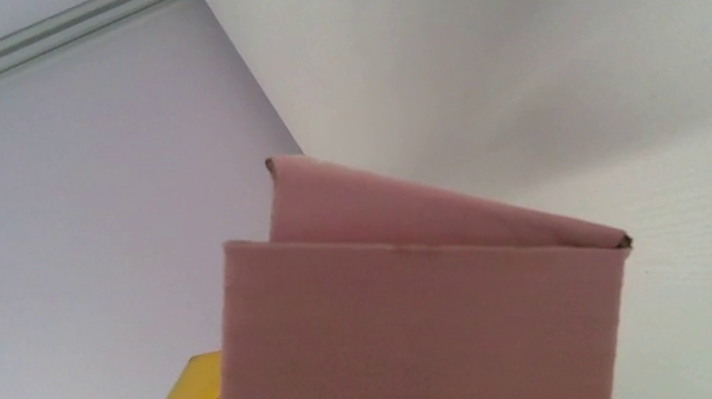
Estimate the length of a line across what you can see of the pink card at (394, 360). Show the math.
Physical size ≈ 4.3 cm
Edge pixels: (223, 354), (612, 368)
Size in pixels = √((612 − 223)² + (368 − 354)²) = 389 px
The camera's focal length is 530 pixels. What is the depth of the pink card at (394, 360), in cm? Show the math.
Depth = focal length × physical size ÷ size in pixels = 530 × 4.3 ÷ 389 = 5.9 cm
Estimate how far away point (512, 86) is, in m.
0.28
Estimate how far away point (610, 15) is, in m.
0.20
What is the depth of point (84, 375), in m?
0.70
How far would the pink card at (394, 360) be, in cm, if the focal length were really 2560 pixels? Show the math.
Depth = focal length × physical size ÷ size in pixels = 2560 × 4.3 ÷ 389 = 28.3 cm
